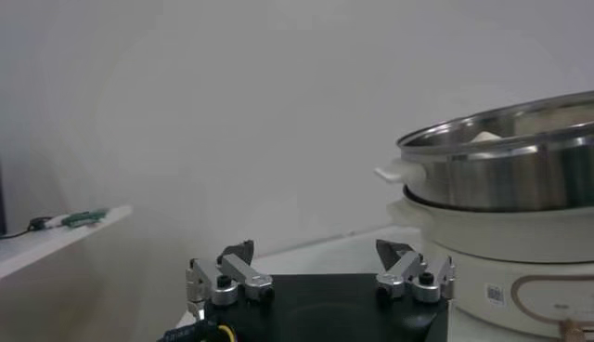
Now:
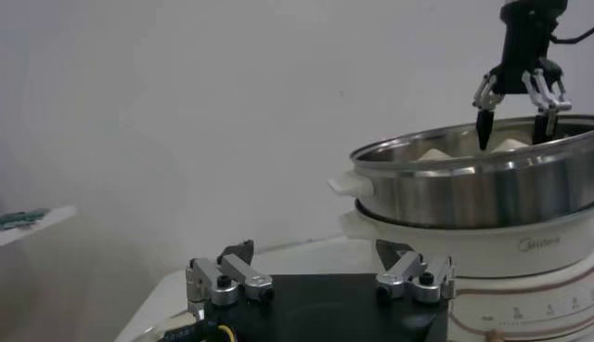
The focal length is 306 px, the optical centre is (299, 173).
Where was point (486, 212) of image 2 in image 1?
[553, 193]
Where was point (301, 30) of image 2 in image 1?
[335, 21]
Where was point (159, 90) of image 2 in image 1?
[201, 92]
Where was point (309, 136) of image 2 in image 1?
[348, 128]
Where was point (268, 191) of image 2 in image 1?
[310, 185]
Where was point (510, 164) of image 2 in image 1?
[579, 140]
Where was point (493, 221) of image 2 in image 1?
[562, 202]
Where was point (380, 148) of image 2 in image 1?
[427, 134]
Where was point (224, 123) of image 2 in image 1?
[263, 119]
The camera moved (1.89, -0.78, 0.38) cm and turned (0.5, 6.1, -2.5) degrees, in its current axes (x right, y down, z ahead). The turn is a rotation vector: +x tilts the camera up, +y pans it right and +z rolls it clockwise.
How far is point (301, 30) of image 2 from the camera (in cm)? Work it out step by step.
Match in image 1: (335, 21)
Lens distortion: small
Corrected for the turn = (335, 21) rotated by (-0.5, -6.1, 2.5) degrees = (309, 26)
Shift in x = 309 − 301 = 8 px, too small to triangulate
Depth ≈ 64.6 cm
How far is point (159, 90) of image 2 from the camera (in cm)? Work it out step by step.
Match in image 1: (201, 92)
Lens distortion: small
Corrected for the turn = (201, 92) rotated by (-0.5, -6.1, 2.5) degrees = (168, 87)
Shift in x = 168 − 159 = 9 px, too small to triangulate
Depth ≈ 64.1 cm
